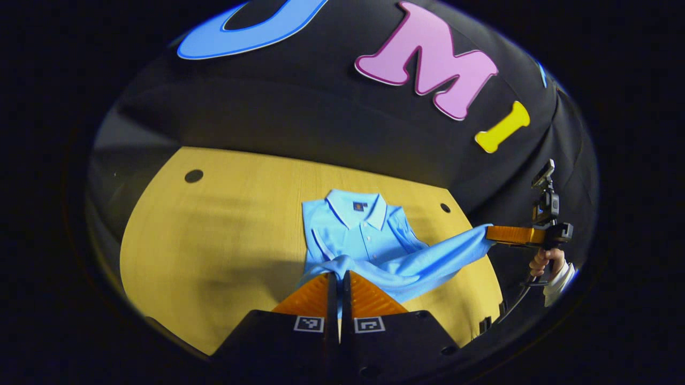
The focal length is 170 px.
more remote of point (342, 133) and the wooden bench at (225, 229): Point (342, 133)
depth reading for point (375, 156): 47.3cm
distance from camera to the light blue polo shirt at (369, 240): 37.1cm
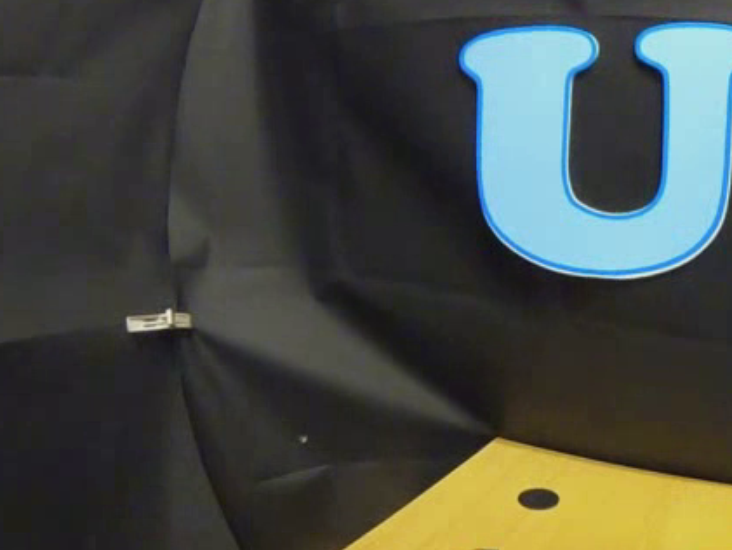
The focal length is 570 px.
more remote of point (557, 474) and point (294, 39): Point (294, 39)
depth reading for point (179, 481): 74.4cm
distance from camera to point (277, 0): 83.7cm
